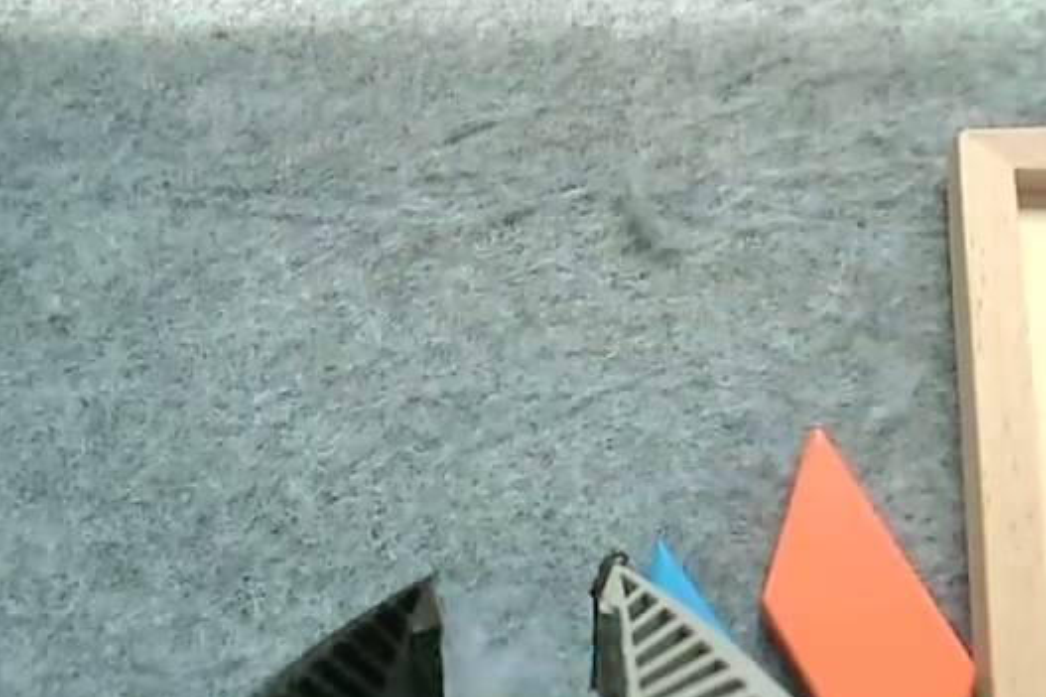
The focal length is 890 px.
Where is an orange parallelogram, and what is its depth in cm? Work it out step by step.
Pixel: (868, 632)
Edge pixels: (799, 688), (933, 599)
Size in pixels = √((933 - 799)² + (688 - 599)²) = 161 px
True size ≈ 2.6 cm
Distance from the camera = focal length × true size / size in pixels = 890 × 2.6 / 161 = 14.4 cm
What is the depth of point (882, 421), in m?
0.17
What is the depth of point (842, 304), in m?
0.17
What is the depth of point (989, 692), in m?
0.14
